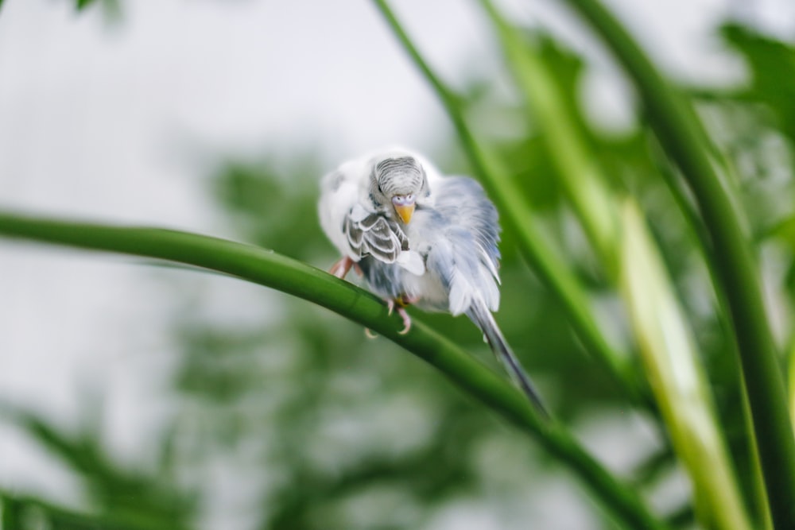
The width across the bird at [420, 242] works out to 5.3 centimeters.
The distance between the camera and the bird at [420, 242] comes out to 31.9 centimeters.
